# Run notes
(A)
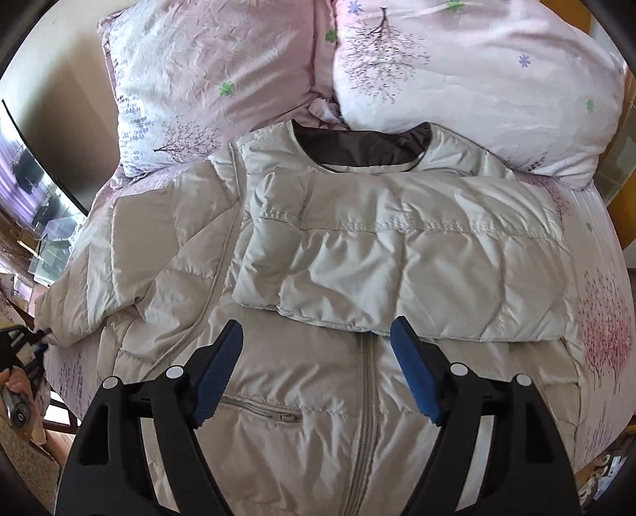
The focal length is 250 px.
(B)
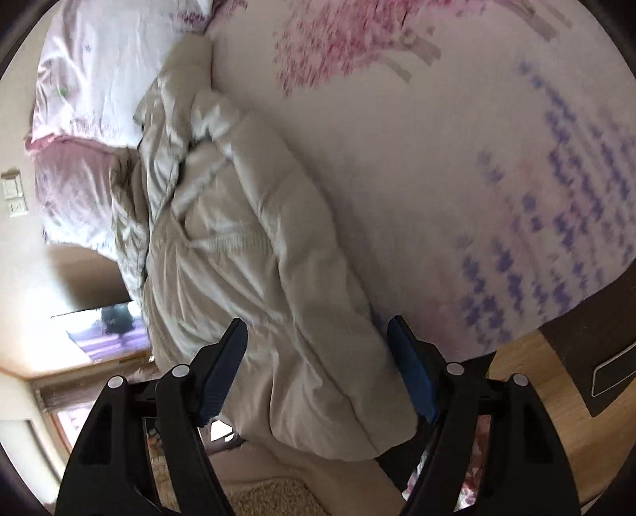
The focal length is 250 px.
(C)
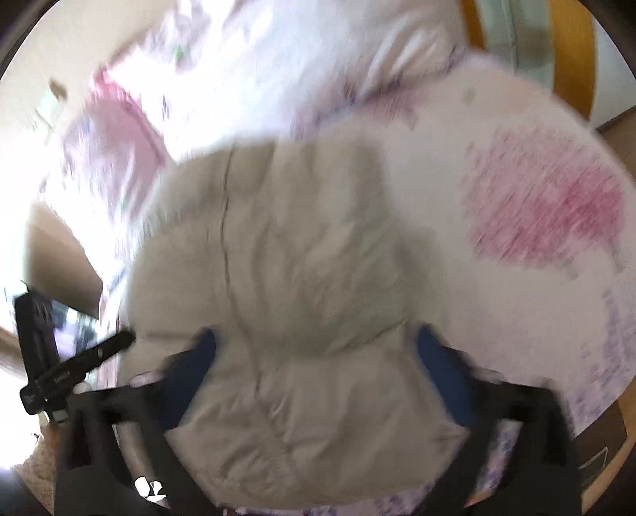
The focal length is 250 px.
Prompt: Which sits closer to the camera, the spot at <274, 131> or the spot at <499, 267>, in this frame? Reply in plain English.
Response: That's the spot at <499, 267>.

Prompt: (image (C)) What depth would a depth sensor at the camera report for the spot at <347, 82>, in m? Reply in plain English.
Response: Its depth is about 0.275 meters.

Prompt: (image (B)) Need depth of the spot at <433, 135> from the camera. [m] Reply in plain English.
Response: Its depth is about 0.089 meters.

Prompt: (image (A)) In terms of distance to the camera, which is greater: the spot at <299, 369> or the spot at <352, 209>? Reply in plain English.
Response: Probably the spot at <352, 209>.

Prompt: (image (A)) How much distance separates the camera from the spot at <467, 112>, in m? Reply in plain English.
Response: Looks like 0.225 meters.

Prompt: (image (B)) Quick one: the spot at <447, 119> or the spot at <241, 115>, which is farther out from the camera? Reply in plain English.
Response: The spot at <241, 115> sits farther back.

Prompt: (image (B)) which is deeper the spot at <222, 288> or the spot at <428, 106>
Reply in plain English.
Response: The farther one is the spot at <222, 288>.

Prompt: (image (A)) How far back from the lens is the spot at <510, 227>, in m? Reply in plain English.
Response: Somewhere near 0.180 meters.

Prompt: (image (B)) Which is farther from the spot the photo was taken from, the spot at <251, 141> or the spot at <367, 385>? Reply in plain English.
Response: The spot at <251, 141> sits farther back.

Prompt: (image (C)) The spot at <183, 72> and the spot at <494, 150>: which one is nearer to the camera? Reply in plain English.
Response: The spot at <494, 150> is the nearer one.

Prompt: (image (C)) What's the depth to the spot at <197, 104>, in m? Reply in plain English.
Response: 0.281 meters or so.

